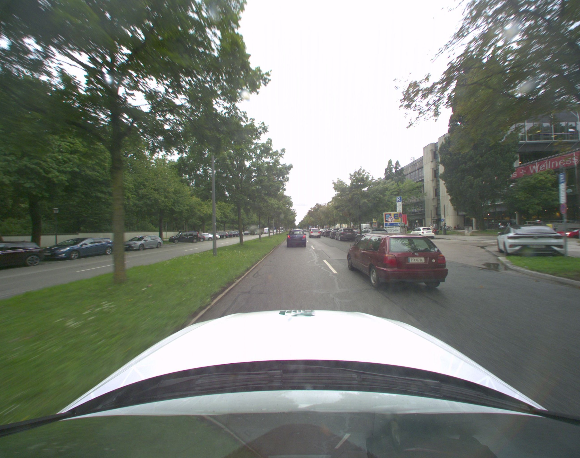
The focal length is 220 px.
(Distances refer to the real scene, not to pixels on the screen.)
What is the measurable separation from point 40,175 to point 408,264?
2060 centimetres

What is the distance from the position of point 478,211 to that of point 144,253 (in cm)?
3946

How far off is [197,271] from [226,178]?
8.38m

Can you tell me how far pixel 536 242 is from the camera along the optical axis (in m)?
9.60

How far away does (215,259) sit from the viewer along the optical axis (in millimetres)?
9840

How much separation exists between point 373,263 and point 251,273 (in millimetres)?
4033

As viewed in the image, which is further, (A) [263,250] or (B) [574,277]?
(A) [263,250]

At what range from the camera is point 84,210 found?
103ft

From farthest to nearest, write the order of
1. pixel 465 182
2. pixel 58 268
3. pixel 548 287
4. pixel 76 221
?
1. pixel 76 221
2. pixel 465 182
3. pixel 58 268
4. pixel 548 287

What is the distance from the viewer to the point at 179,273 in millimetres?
6391

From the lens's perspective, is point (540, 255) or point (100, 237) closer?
point (540, 255)

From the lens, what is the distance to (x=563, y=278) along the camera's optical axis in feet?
20.0

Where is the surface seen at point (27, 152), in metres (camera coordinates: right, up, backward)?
(-4.88, 1.37, -3.98)

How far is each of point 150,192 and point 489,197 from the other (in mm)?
42767

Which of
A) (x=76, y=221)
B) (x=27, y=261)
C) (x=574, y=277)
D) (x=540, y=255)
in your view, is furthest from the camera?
(x=76, y=221)

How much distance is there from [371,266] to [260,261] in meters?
5.70

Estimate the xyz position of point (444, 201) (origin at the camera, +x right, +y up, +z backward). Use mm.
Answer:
(32341, 5651, -46637)

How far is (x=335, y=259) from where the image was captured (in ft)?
34.9

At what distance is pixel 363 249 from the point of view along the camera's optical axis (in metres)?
6.93

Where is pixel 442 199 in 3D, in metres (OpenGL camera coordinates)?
(32.35, 6.06, -47.35)

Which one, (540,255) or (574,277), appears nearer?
(574,277)

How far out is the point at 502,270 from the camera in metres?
7.90

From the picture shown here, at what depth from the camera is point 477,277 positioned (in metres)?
6.69
